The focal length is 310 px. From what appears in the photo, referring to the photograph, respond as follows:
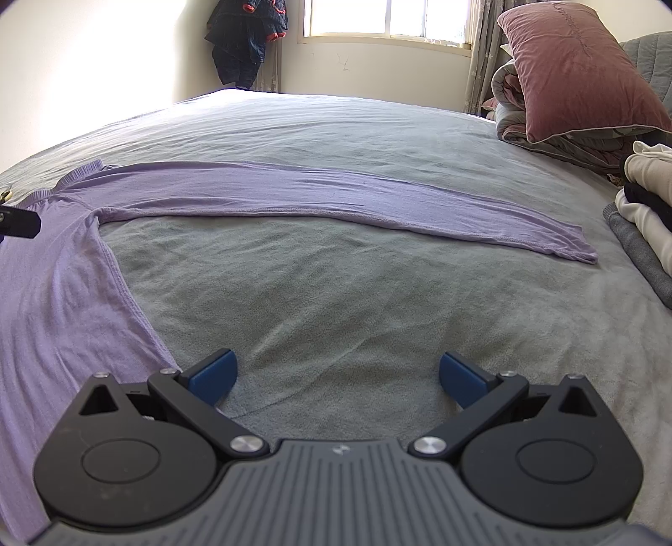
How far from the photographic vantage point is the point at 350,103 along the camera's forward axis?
3.626 ft

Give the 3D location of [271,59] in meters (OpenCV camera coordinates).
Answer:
(-0.580, -1.909, 2.182)

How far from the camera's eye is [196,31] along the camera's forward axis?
5.606 ft

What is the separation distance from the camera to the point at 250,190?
1.016 ft

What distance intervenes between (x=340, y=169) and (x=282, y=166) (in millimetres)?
77

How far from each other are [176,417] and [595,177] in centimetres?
90.6

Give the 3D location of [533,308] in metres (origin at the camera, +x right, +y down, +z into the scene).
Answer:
(0.129, 0.020, 0.178)

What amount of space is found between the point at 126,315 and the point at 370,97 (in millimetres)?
2597

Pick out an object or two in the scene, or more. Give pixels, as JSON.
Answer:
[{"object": "trousers", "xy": [58, 269]}]

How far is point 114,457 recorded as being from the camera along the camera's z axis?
0.041 metres

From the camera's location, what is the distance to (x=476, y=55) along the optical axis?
1.648 m

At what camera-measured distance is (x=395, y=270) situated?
20.5 centimetres

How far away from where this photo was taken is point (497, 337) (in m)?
0.157

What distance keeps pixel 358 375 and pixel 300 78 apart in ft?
9.291

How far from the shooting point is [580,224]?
1.030 ft

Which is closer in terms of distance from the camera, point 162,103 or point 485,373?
point 485,373

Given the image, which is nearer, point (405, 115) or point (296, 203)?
point (296, 203)

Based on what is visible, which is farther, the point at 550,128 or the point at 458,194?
the point at 550,128
